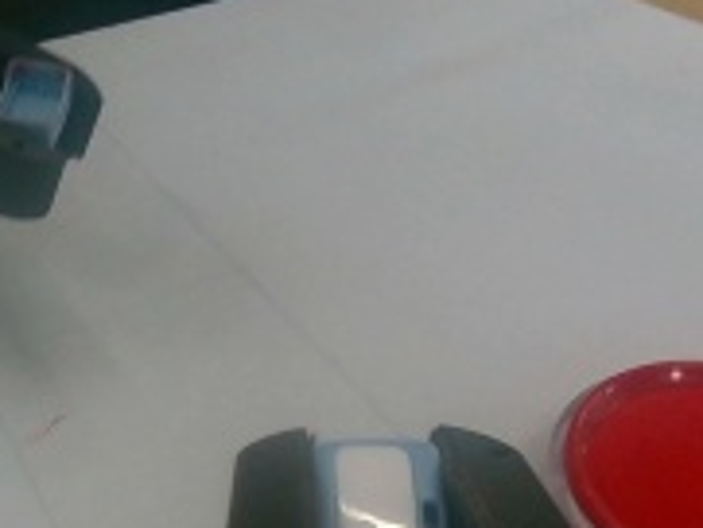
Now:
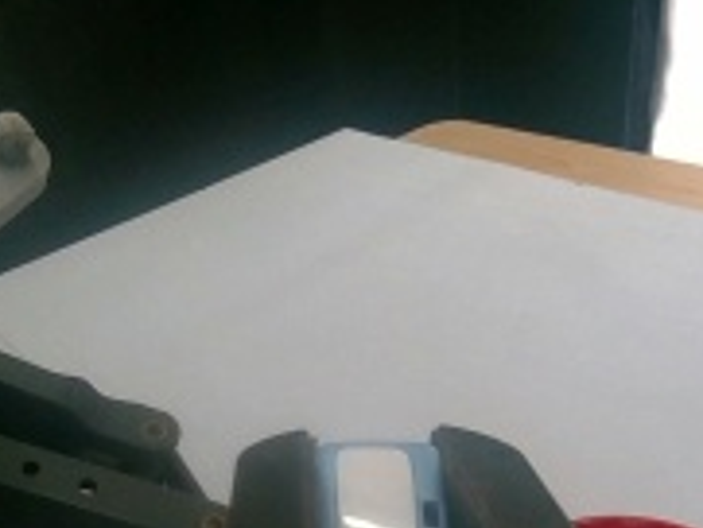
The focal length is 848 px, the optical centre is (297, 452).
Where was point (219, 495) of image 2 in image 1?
[289, 286]
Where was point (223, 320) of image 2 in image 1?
[312, 114]
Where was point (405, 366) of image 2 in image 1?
[506, 190]
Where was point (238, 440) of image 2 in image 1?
[316, 236]
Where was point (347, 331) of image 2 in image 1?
[447, 146]
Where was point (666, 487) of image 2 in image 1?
out of view
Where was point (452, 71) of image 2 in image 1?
out of view
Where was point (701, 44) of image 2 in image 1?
out of view
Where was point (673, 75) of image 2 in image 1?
out of view
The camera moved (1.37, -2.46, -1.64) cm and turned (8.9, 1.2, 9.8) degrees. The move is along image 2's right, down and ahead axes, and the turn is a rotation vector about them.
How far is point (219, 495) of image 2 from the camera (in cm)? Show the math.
In image 1: (289, 286)
Lens distortion: small
Without the rotation = (289, 286) rotated by (-8.9, -1.2, -9.8) degrees = (255, 424)
Disparity in y = 424 − 495 = -71 px
Pixels from centre = 424 − 452 = -28 px
Depth = (focal length × move down − pixels from centre × move ahead) / disparity = (848 × (-2.46) − (-28) × (-1.64)) / (-71) = (-2086.08 − 45.92) / (-71) = -2132 / (-71) = 30.0 cm
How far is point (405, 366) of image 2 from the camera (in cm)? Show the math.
In image 1: (506, 190)
Lens distortion: small
Without the rotation = (506, 190) rotated by (-8.9, -1.2, -9.8) degrees = (445, 300)
Disparity in y = 300 − 366 = -66 px
Pixels from centre = 300 − 452 = -152 px
Depth = (focal length × move down − pixels from centre × move ahead) / disparity = (848 × (-2.46) − (-152) × (-1.64)) / (-66) = (-2086.08 − 249.28) / (-66) = -2335.36 / (-66) = 35.4 cm
